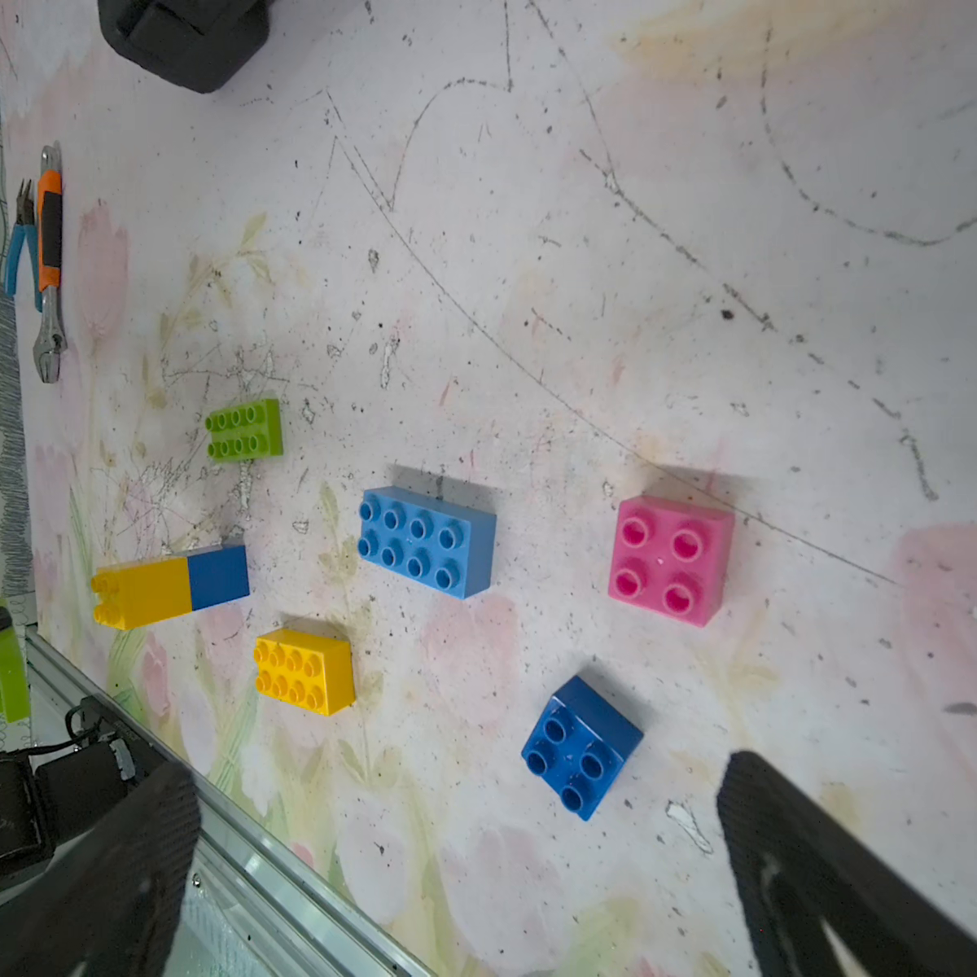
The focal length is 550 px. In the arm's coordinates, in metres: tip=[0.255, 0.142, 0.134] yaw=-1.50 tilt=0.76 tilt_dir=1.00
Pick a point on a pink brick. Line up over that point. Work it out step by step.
Pink brick: at (673, 537)
Where the gripper would land: (668, 620)
Offset right in the picture ~ 0.008 m
Offset up in the picture ~ 0.030 m
Picture right, in the arm's axes = (cos(yaw), sin(yaw)) = (cos(-1.50), sin(-1.50)) = (0.071, -0.997)
Picture up, in the arm's axes = (-sin(yaw), cos(yaw)) = (0.997, 0.071)
Move = offset right * picture right + offset up * picture up = 0.008 * (0.071, -0.997) + 0.030 * (0.997, 0.071) = (0.030, -0.006) m
Target = tip + move = (0.255, 0.142) + (0.030, -0.006) = (0.285, 0.136) m
Distance to move = sqrt(0.030**2 + (-0.006)**2) = 0.031 m
Lined up before the move (within 0.02 m)? 0.031 >= 0.02, so no
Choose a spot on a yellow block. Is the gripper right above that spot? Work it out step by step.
Yellow block: at (304, 663)
Where the gripper would land: (668, 620)
Offset right in the picture ~ -0.184 m
Offset up in the picture ~ -0.051 m
Picture right, in the arm's axes = (cos(yaw), sin(yaw)) = (cos(-1.50), sin(-1.50)) = (0.071, -0.997)
Picture up, in the arm's axes = (-sin(yaw), cos(yaw)) = (0.997, 0.071)
Move = offset right * picture right + offset up * picture up = -0.184 * (0.071, -0.997) + (-0.051) * (0.997, 0.071) = (-0.064, 0.180) m
Target = tip + move = (0.255, 0.142) + (-0.064, 0.180) = (0.191, 0.322) m
Distance to move = sqrt((-0.064)**2 + 0.180**2) = 0.191 m
Lined up (within 0.02 m)? 0.191 >= 0.02, so no
